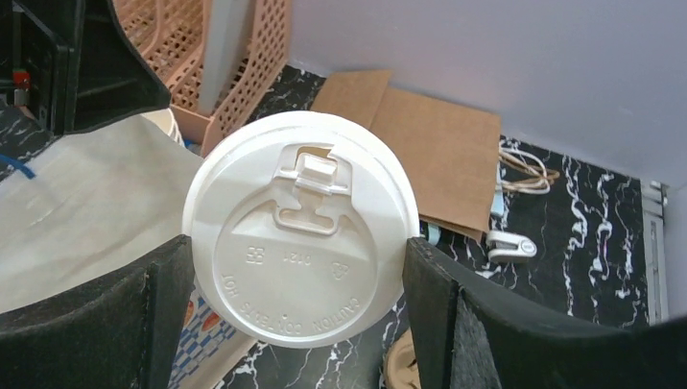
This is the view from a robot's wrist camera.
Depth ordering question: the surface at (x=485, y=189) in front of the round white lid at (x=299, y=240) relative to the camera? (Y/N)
N.

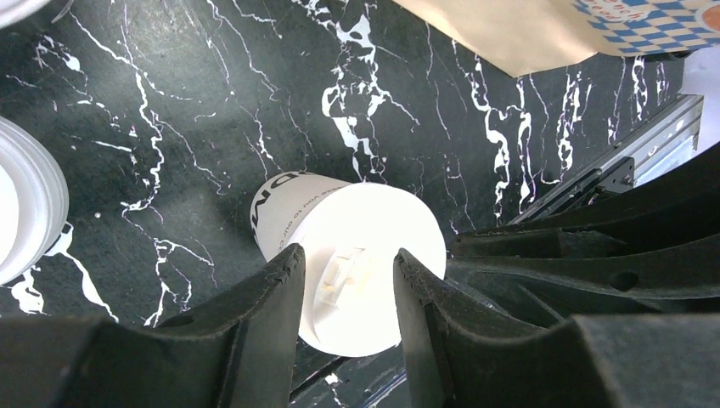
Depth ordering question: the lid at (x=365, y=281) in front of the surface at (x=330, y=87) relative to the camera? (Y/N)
Y.

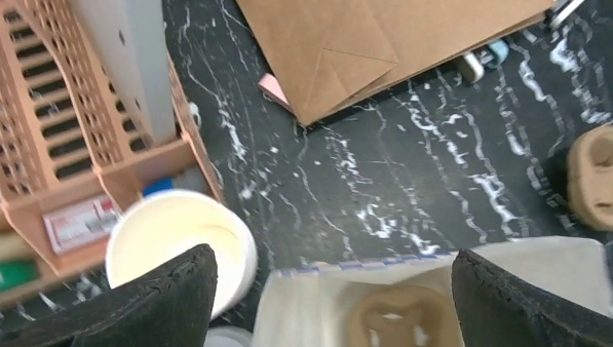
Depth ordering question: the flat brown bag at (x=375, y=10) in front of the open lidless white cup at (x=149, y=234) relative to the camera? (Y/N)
N.

